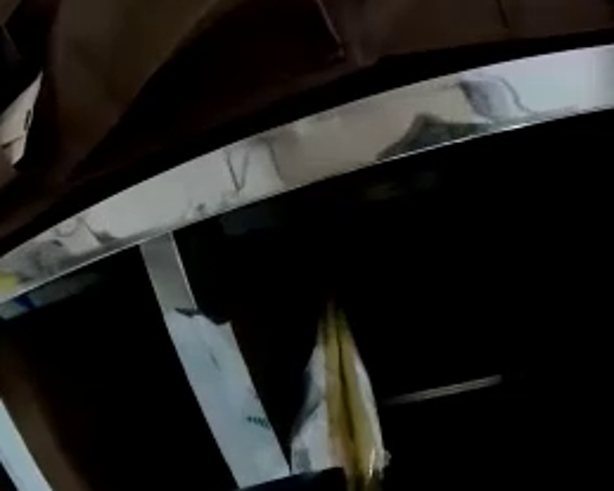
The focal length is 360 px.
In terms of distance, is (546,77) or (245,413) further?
(245,413)

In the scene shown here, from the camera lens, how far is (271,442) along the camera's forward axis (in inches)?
7.56

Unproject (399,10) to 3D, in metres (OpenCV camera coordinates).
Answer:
(0.039, -0.108, 0.146)

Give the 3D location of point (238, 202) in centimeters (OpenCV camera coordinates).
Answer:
(-2.8, -1.7, 14.5)

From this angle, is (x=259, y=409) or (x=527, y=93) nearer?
(x=527, y=93)

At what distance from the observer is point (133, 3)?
139mm

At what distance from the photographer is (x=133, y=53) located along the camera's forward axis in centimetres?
15.2

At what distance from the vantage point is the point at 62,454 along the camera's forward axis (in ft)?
1.01

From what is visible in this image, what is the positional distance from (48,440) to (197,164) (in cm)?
35.6

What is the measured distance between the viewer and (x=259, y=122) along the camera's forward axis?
6.29 inches

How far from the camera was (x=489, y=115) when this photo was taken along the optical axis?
116 millimetres

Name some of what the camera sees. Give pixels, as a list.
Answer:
- wrapped slipper (342,423)

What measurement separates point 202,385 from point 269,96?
6.15 inches

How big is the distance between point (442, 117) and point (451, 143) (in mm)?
10

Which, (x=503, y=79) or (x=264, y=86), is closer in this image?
(x=503, y=79)

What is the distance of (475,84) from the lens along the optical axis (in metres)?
0.12

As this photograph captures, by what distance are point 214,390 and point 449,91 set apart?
7.38 inches

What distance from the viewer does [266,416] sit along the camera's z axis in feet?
0.63
